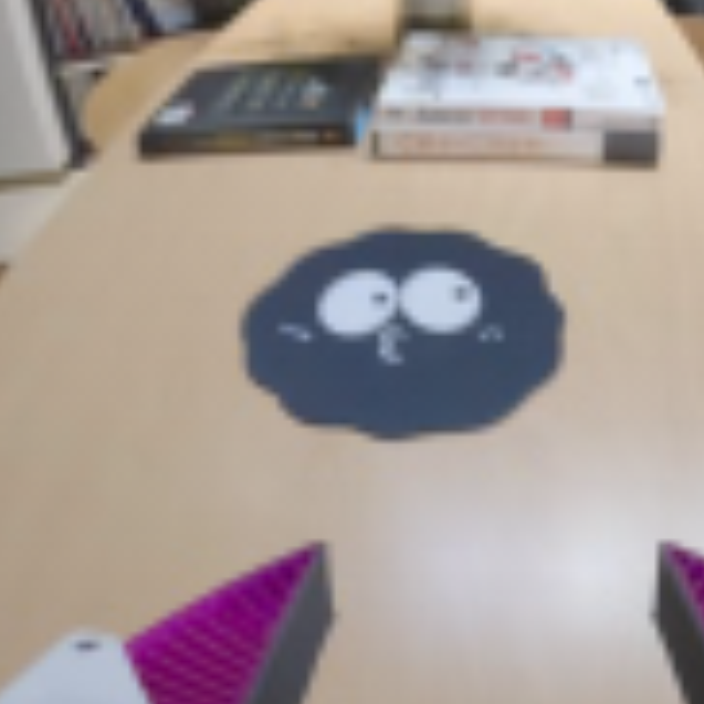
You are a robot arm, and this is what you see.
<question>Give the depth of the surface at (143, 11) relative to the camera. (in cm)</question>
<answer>About 208.8 centimetres</answer>
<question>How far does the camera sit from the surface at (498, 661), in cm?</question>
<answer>About 28.6 centimetres</answer>
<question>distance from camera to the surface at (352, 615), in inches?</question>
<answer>About 12.4 inches</answer>
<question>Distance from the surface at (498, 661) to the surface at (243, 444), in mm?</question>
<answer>About 194 millimetres</answer>
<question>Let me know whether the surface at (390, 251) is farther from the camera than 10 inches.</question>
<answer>Yes</answer>
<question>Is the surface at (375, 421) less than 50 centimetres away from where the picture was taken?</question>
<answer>Yes</answer>
